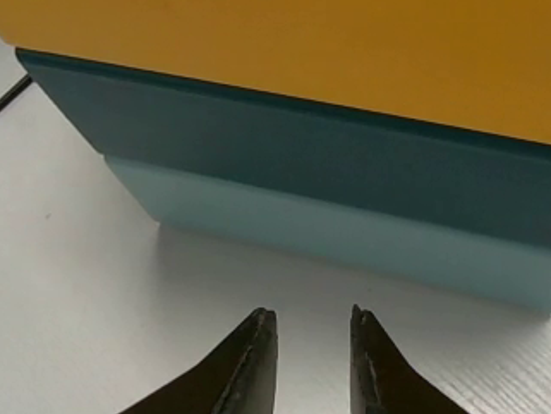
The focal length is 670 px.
### Find the depth of the spot at (105, 79). No need to be exact. Spell it out.
Twenty-five centimetres.

### Given the spot at (375, 265) and the spot at (236, 411), return the one closer to the camera.
The spot at (236, 411).

### is the camera less than 20 centimetres away from the spot at (119, 356)
(yes/no)
No.

### Say whether the spot at (167, 328) is located less than 20 centimetres from the camera that shot this. (yes/no)
No.

### How far back from the lens is the spot at (151, 54)? No need to be exact. Spell it out.
Twenty-three centimetres.

### Measure how far the spot at (105, 79) and the spot at (375, 265) are from each other. No need to be exact. Spell it out.
Seventeen centimetres.

### how far between the spot at (167, 328) and the spot at (236, 411)
No need to be exact. Spell it out.
Twenty-eight centimetres.

